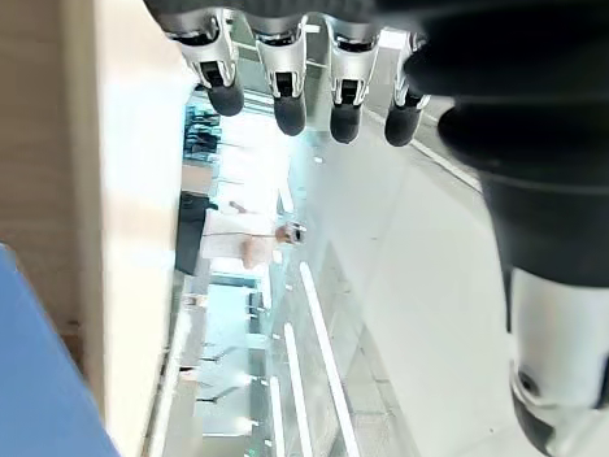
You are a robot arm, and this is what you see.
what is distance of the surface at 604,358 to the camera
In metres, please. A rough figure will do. 0.07 m
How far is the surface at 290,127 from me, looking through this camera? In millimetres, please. 200 mm
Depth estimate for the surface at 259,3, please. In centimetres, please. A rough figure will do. 8 cm
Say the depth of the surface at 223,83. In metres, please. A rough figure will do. 0.15 m
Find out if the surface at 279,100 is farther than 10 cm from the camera Yep
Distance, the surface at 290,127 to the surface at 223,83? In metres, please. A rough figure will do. 0.05 m
